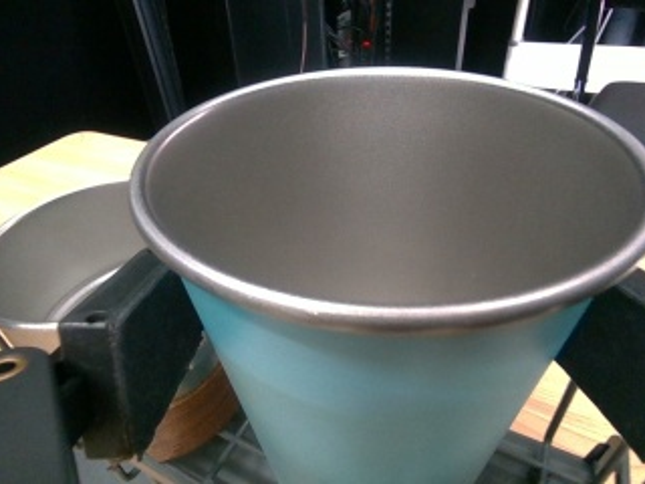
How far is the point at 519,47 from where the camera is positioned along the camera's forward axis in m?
1.483

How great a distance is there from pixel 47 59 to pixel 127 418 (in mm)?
1317

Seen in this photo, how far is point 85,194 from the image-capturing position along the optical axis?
0.166 meters

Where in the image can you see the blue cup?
[404, 394]

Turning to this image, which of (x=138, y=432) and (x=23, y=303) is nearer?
(x=138, y=432)

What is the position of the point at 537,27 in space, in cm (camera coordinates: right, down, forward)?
(75.2, -75.2, 151.7)

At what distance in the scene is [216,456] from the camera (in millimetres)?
168

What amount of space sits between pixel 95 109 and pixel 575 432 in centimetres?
137.7

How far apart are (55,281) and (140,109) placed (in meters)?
1.370

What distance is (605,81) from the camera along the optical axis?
139.1 cm

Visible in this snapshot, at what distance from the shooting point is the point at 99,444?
0.232 ft

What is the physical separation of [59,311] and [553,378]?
239mm

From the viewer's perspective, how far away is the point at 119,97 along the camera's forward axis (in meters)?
1.307

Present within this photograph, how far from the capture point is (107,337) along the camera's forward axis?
0.064 m

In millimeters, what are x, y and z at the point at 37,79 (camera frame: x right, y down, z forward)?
(-713, -406, 1092)

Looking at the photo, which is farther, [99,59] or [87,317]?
[99,59]

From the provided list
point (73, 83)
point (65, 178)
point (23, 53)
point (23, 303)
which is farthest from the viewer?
point (73, 83)

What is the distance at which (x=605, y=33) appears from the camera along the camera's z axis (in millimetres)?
1560
